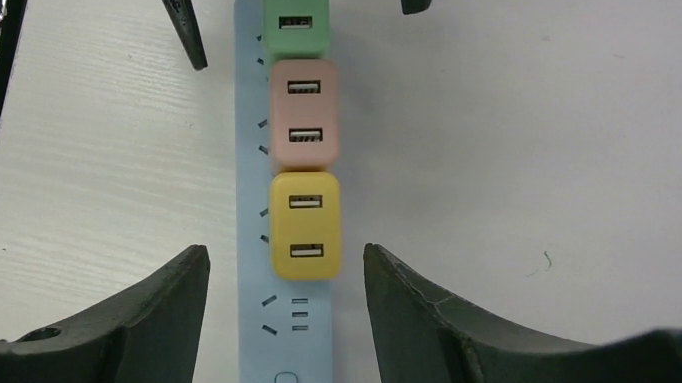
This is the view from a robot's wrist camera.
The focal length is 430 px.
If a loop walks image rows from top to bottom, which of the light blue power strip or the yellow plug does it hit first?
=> the yellow plug
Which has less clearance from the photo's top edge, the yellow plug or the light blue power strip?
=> the yellow plug
